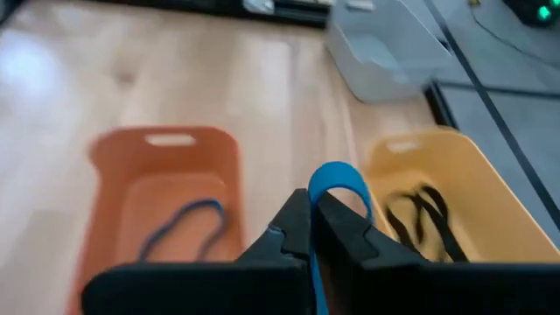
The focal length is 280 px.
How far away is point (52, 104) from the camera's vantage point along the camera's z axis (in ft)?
1.250

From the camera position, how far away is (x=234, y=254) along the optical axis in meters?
0.298

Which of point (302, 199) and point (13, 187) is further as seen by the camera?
point (13, 187)

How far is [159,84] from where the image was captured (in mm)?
427

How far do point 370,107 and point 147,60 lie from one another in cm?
36.5

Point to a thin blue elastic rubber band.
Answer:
(337, 189)

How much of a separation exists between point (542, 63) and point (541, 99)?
478 mm

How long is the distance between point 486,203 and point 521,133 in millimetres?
1802

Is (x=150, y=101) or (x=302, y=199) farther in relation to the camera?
(x=150, y=101)

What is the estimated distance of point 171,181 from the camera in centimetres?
33.6

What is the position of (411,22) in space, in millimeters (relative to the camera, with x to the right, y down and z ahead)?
(232, -238, 496)

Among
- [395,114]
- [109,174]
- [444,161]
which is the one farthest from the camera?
[395,114]

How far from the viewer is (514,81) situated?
1.956m

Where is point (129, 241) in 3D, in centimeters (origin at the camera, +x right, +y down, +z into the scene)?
(-15.6, 8.7, 29.3)

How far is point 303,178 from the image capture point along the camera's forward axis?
0.368 metres

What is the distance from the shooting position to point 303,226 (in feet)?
0.244

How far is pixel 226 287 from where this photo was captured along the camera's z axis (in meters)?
0.035

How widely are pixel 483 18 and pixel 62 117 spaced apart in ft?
10.231
